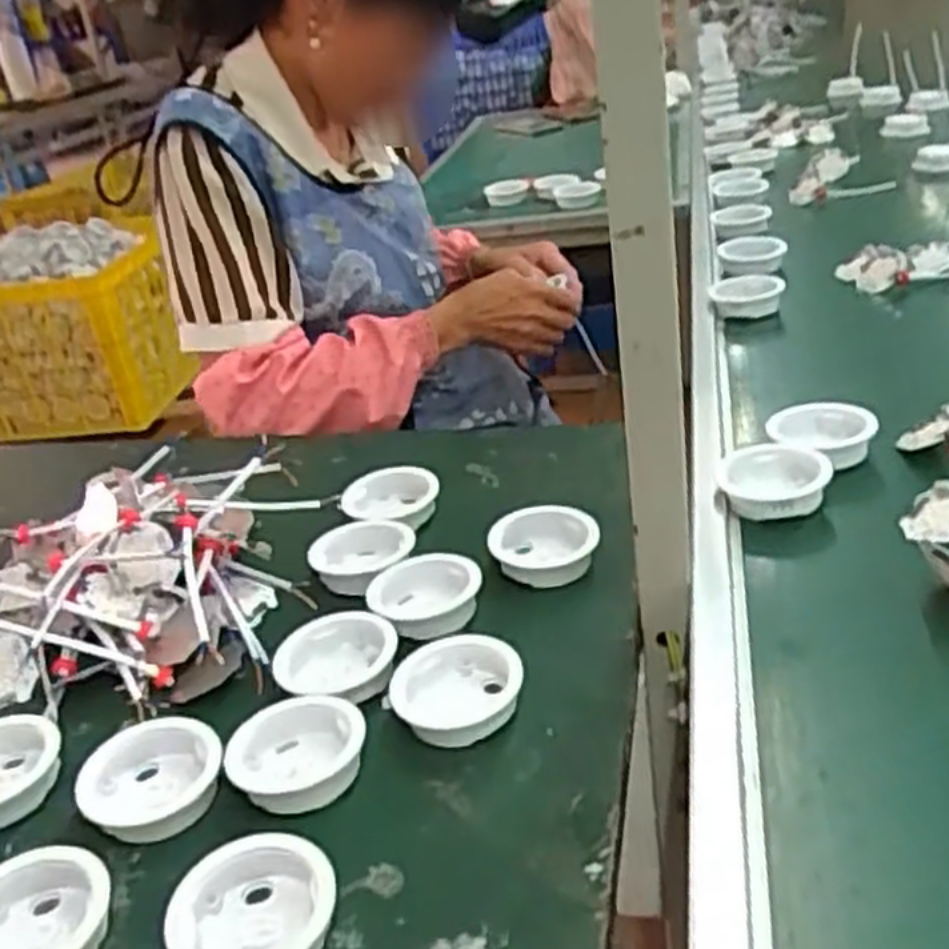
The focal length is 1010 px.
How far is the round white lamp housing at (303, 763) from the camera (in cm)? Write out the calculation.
Endpoints: (224, 754), (362, 754)
Actual size ~ 7.3 cm
Apparent size = 362 - 224 = 138 px
Distance from the camera = focal length * actual size / apparent size = 1010 * 7.3 / 138 = 53.4 cm
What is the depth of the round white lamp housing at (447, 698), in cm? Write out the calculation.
Endpoints: (388, 688), (521, 688)
Actual size ~ 7.5 cm
Apparent size = 521 - 388 = 133 px
Distance from the camera = focal length * actual size / apparent size = 1010 * 7.5 / 133 = 57.0 cm
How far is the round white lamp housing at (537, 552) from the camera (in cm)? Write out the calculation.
Endpoints: (486, 543), (599, 543)
Actual size ~ 7.7 cm
Apparent size = 599 - 486 = 113 px
Distance from the camera = focal length * actual size / apparent size = 1010 * 7.7 / 113 = 68.8 cm
